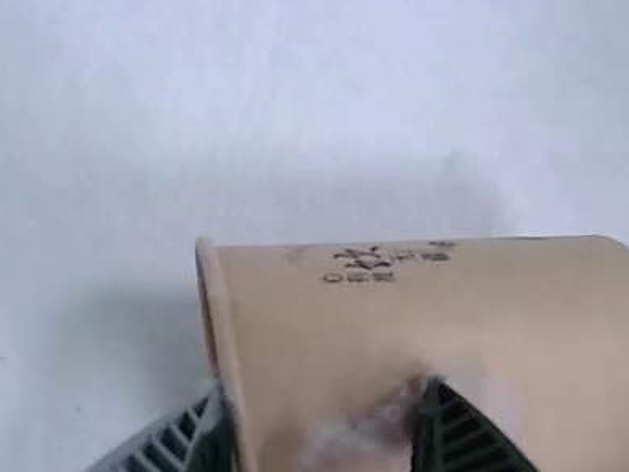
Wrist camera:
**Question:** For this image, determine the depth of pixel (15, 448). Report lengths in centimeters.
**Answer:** The camera sees pixel (15, 448) at a depth of 16.0 centimeters.

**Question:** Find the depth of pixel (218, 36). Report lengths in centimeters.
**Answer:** Measured from the camera, pixel (218, 36) is 17.4 centimeters away.

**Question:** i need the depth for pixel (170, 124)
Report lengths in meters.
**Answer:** Seen from the camera, pixel (170, 124) lies at a depth of 0.169 meters.

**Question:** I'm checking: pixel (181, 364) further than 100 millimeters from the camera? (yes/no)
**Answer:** yes

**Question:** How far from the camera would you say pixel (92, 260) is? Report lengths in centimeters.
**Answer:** From the viewpoint of this photo, pixel (92, 260) is 16.5 centimeters away.

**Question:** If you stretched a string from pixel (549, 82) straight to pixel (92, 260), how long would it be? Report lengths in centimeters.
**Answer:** The distance separating pixel (549, 82) and pixel (92, 260) is roughly 11.7 centimeters.

